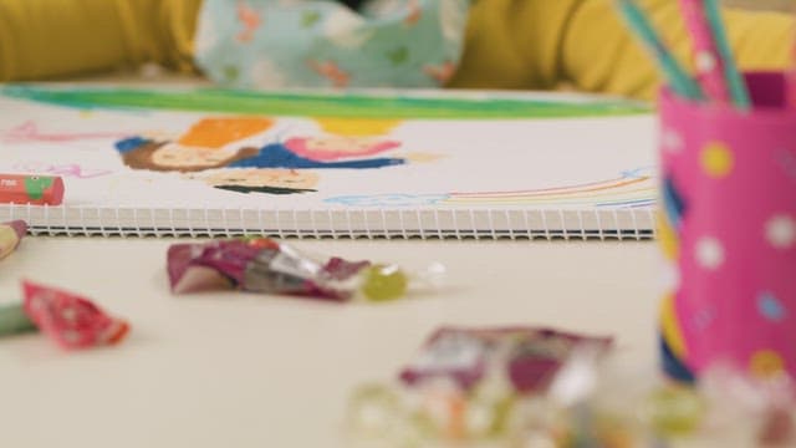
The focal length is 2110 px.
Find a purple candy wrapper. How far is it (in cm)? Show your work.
Location: (495, 347)
Edges: (401, 372), (610, 345)
Span in the image = sqrt((610 - 401)^2 + (372 - 345)^2) = 211 px
Physical span: about 6.8 cm
Distance from the camera = focal length * physical span / span in the image = 2110 * 6.8 / 211 = 68.0 cm
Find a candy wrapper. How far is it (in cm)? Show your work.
Location: (286, 273)
Edges: (167, 263), (435, 283)
Span in the image = sqrt((435 - 167)^2 + (283 - 263)^2) = 269 px
Physical span: about 10.0 cm
Distance from the camera = focal length * physical span / span in the image = 2110 * 10.0 / 269 = 78.4 cm
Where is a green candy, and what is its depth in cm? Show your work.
Location: (675, 411)
Edges: (648, 408), (705, 411)
Span in the image = sqrt((705 - 648)^2 + (411 - 408)^2) = 57 px
Physical span: about 1.7 cm
Distance from the camera = focal length * physical span / span in the image = 2110 * 1.7 / 57 = 62.9 cm
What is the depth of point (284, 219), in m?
0.85
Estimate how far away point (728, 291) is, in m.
0.65
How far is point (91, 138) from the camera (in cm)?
101.7
